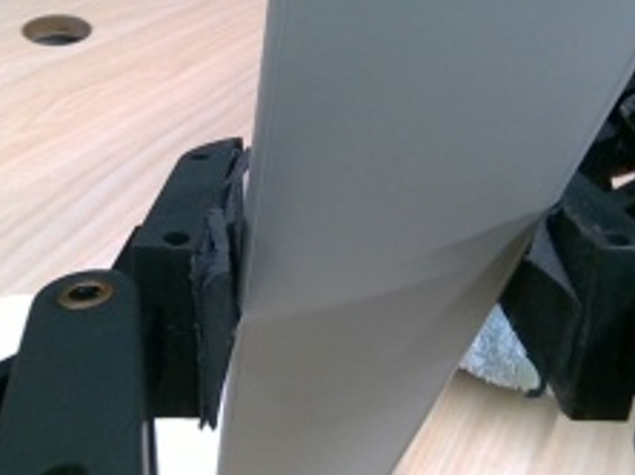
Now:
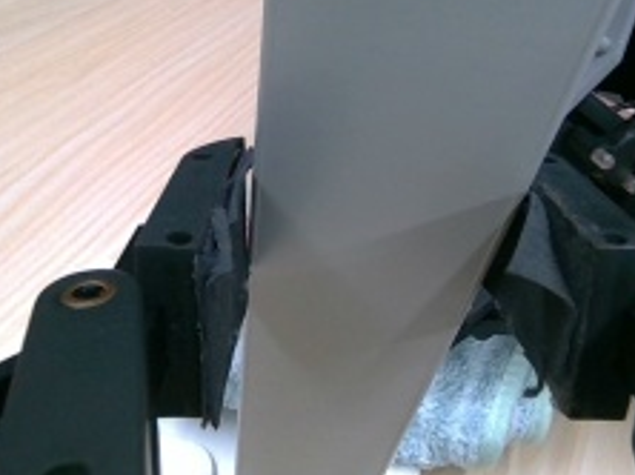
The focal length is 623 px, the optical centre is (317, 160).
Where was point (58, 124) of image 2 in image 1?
[157, 116]
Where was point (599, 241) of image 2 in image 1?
on the gripper
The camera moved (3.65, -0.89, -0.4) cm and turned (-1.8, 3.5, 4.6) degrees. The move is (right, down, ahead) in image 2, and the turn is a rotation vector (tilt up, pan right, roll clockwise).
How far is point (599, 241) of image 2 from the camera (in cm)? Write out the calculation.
Same point in image 1: it moves with the camera, so can't triangulate
Depth by eye ≈ 7.4 cm
